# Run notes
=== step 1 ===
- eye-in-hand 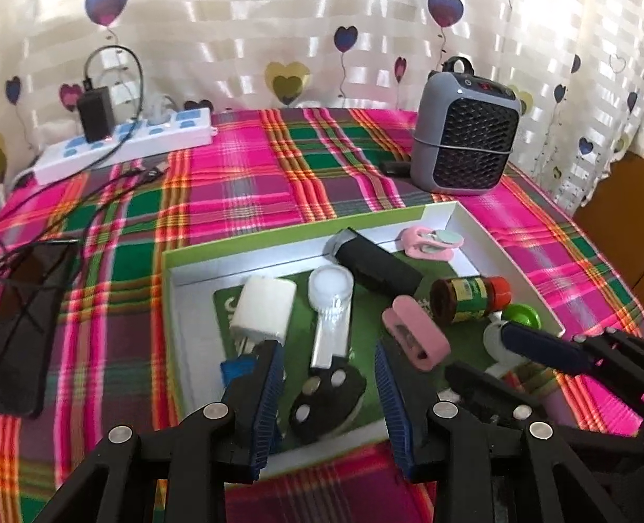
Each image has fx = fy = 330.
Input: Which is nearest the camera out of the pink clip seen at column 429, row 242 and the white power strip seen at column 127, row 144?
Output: The pink clip
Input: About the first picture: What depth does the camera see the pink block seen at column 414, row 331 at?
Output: 18.2 centimeters
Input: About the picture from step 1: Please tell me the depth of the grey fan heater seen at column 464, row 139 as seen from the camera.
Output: 27.6 centimeters
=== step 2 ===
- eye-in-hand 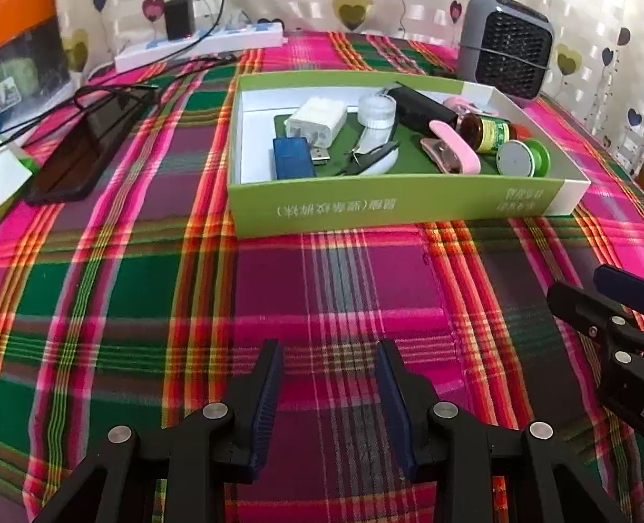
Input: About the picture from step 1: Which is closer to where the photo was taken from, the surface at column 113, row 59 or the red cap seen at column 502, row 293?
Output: The red cap seen at column 502, row 293
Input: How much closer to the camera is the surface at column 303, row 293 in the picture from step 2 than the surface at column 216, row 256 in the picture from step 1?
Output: 6.1 centimeters
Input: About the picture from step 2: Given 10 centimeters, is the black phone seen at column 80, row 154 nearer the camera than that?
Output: No
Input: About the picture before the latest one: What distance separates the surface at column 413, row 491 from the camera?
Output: 13.7 centimeters
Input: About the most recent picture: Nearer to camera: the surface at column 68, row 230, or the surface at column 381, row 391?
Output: The surface at column 381, row 391
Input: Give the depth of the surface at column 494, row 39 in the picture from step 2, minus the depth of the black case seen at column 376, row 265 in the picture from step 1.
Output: 3.8 centimeters
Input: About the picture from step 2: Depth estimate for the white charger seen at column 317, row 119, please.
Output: 20.1 centimeters
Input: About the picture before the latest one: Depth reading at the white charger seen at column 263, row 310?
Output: 18.7 centimeters
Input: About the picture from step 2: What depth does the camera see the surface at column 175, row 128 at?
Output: 23.0 centimeters
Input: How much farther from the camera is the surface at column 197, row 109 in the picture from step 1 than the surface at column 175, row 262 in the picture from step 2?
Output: 23.6 centimeters
